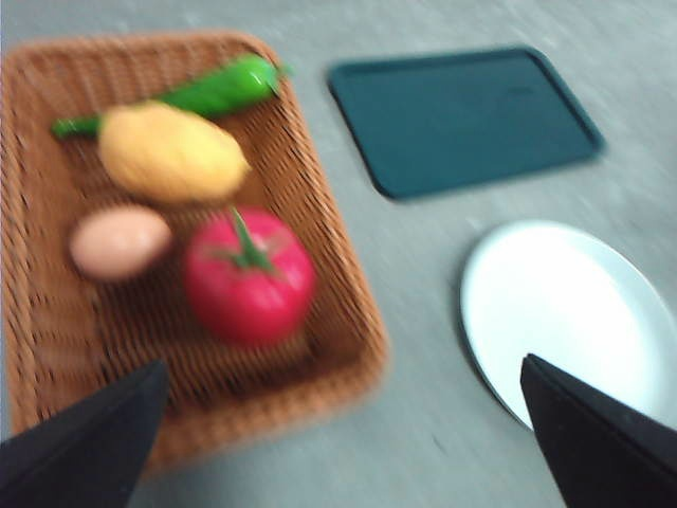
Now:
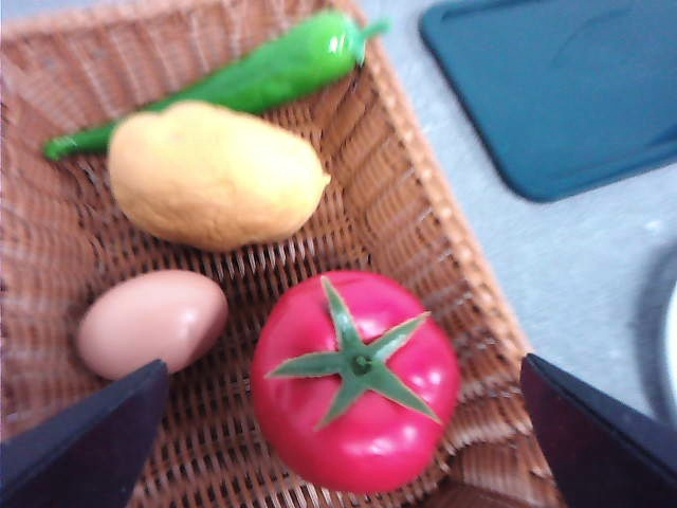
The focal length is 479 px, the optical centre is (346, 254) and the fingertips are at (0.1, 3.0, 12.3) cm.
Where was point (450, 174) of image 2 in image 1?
[339, 179]
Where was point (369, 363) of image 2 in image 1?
[255, 255]
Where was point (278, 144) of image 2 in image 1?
[216, 137]
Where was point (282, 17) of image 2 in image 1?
[225, 58]
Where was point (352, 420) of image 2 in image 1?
[245, 286]
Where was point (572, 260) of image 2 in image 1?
[415, 239]
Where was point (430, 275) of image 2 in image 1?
[308, 229]
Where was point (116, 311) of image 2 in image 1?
[98, 228]
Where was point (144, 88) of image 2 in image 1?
[125, 97]
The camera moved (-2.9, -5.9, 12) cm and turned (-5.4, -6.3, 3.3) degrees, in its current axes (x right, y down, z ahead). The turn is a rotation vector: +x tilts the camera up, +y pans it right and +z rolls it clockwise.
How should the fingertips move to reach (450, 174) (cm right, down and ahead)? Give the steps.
Same point in image 1: (339, 179)
Lens distortion: small
Corrected for the turn = (339, 179) rotated by (5.4, 6.3, -3.3) degrees = (386, 131)
Shift in x = 386 - 450 = -64 px
Pixels from centre = 386 - 346 = 40 px
Depth = (focal length * move right - pixels from centre * move ahead) / shift = (479 * (-2.9) - 40 * 12) / (-64) = (-1389.1 - 480) / (-64) = -1869.1 / (-64) = 29.2 cm
Right of the camera = (x - centre x) * depth / focal length = (450 - 346) * 29.2 / 479 = 6.3 cm
Down from the camera = (y - centre y) * depth / focal length = (174 - 254) * 29.2 / 479 = -4.9 cm
Offset = (right, down, depth) - fingertips = (6.3, -4.9, 29.2) - (0.1, 3.0, 12.3) = (6.2, -7.9, 16.9) cm
Is that point where the fingertips would close? no
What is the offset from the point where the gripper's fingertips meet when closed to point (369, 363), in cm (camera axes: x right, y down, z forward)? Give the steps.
Same point in image 1: (255, 255)
Lens distortion: small
Corrected for the turn = (255, 255) rotated by (5.4, 6.3, -3.3) degrees = (307, 214)
Shift in y = 214 - 363 = -149 px
Pixels from centre = 214 - 254 = -40 px
Depth = (focal length * move down - pixels from centre * move ahead) / shift = (479 * (-5.9) - (-40) * 12) / (-149) = (-2826.1 - (-480)) / (-149) = -2346.1 / (-149) = 15.7 cm
Right of the camera = (x - centre x) * depth / focal length = (369 - 346) * 15.7 / 479 = 0.8 cm
Down from the camera = (y - centre y) * depth / focal length = (363 - 254) * 15.7 / 479 = 3.6 cm
Offset = (right, down, depth) - fingertips = (0.8, 3.6, 15.7) - (0.1, 3.0, 12.3) = (0.7, 0.6, 3.4) cm
Is that point where the fingertips would close? no
